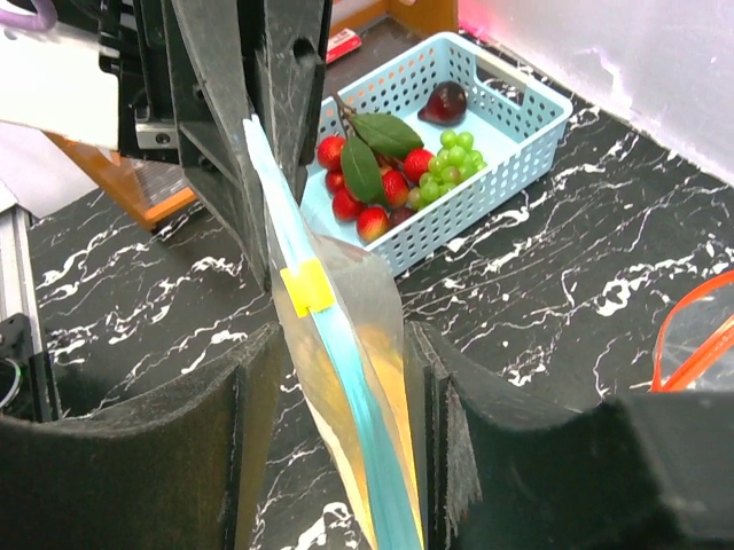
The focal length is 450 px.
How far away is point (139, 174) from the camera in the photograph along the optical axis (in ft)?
2.109

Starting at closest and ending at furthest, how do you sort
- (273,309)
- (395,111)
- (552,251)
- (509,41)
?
(552,251) → (273,309) → (395,111) → (509,41)

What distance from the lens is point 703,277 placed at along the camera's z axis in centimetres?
40.9

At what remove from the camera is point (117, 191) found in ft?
1.697

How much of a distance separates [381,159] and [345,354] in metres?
0.396

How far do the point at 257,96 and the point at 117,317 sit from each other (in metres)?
0.459

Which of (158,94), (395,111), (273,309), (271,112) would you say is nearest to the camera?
(271,112)

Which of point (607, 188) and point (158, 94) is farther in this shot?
point (607, 188)

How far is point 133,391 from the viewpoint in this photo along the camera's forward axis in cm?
46.9

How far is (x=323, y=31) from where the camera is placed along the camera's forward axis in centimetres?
17.1

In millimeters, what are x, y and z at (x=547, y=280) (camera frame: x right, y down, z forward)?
(176, 1, 439)

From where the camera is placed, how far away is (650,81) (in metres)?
0.485

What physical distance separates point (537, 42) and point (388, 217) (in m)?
0.341

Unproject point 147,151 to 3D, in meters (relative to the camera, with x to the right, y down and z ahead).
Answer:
(-0.131, -0.076, 0.267)

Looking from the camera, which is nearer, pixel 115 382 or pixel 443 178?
pixel 443 178

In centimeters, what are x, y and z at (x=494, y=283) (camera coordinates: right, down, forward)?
(12.6, 0.4, 44.9)

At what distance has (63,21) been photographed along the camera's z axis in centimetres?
21.7

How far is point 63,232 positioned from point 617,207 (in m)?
0.702

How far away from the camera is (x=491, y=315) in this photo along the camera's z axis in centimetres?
43.2

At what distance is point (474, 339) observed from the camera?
42.4 cm

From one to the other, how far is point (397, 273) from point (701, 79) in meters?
0.352

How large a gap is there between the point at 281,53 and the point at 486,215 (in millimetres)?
377

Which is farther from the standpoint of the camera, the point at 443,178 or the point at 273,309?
the point at 273,309
